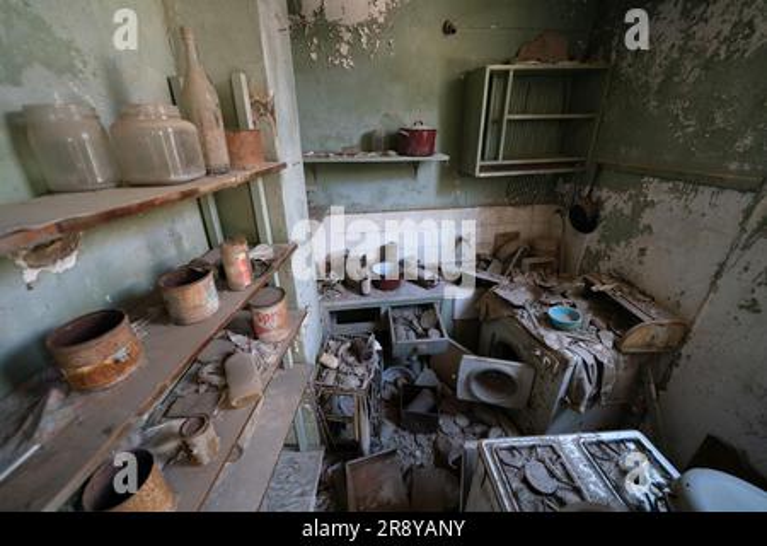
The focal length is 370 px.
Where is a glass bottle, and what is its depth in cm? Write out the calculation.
Position in the image: (203, 108)
Opposite edges: (183, 28), (220, 173)
Size in the image = sqrt((220 - 183)**2 + (173 - 28)**2) = 150 px
True size ~ 28.7 cm
Depth = focal length * true size / size in the image = 370 * 28.7 / 150 = 70.8 cm
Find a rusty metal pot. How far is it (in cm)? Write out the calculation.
Position in the image: (96, 350)
Opposite edges: (53, 357), (140, 342)
Size in the image = sqrt((140 - 53)**2 + (357 - 342)**2) = 88 px
True size ~ 12.6 cm
Depth = focal length * true size / size in the image = 370 * 12.6 / 88 = 53.0 cm
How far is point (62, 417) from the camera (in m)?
0.485
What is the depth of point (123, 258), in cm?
70.2
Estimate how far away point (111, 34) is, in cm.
66.2
